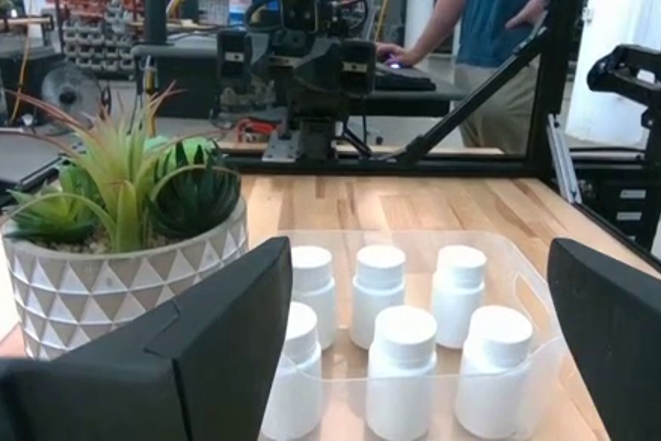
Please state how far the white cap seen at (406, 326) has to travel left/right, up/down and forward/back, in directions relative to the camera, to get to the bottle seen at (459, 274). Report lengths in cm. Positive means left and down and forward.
-4.5, -1.7, 7.6
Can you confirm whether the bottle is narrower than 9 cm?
yes
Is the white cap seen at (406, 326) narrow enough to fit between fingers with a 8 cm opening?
yes
